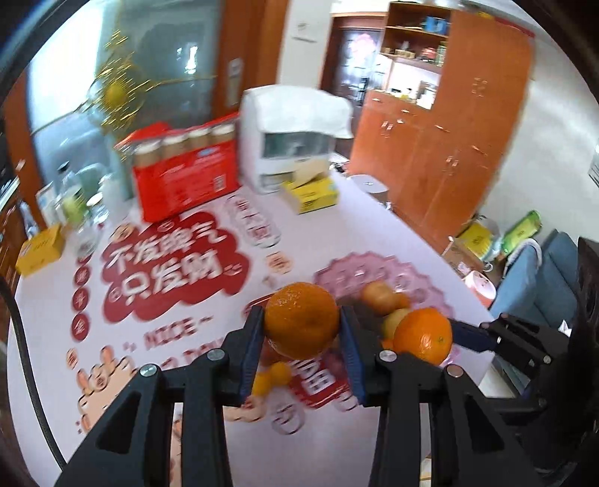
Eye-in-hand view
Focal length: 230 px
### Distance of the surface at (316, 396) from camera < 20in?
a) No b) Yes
b

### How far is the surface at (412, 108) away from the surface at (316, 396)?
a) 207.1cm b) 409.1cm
a

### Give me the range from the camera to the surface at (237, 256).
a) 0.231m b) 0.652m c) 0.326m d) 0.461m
d

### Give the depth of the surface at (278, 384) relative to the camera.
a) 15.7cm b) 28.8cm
b

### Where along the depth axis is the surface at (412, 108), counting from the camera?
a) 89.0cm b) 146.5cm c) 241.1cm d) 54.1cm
b

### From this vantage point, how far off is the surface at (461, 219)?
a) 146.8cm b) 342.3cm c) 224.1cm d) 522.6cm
a

